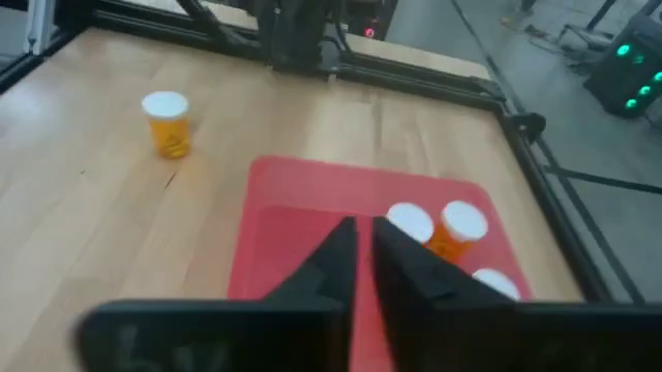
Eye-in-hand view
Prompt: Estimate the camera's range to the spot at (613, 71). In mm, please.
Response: Close to 3181mm.

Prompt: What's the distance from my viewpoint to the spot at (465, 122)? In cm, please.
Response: The spot at (465, 122) sits about 57.5cm away.

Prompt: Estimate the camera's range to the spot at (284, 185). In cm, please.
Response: That's 37.3cm.

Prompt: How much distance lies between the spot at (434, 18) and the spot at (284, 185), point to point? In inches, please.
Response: ~154.8in

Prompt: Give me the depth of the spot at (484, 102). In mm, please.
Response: Looks like 612mm.

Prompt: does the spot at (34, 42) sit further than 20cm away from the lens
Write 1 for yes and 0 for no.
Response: 1

